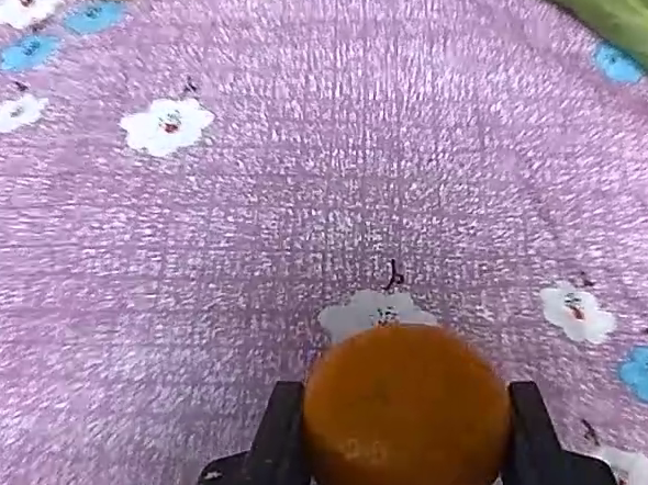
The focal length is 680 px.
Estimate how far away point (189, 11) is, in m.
0.217
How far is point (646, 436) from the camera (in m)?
0.154
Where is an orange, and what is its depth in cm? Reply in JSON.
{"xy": [405, 414], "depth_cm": 10.5}
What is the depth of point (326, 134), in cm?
19.4
